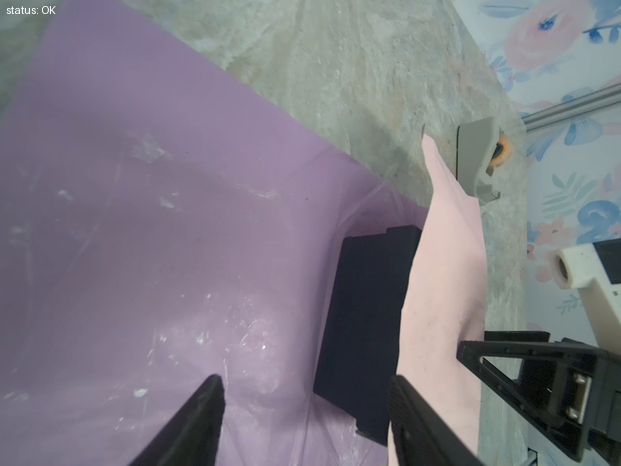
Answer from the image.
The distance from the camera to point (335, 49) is 255 mm.
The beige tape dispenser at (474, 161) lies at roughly 387 mm from the camera.
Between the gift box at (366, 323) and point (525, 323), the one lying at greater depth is point (525, 323).
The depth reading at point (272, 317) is 192 mm.
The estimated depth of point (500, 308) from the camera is 483 mm.
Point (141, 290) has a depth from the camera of 145 mm.
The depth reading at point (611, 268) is 192 mm.
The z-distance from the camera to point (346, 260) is 229 mm.
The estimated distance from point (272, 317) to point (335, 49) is 238 mm.
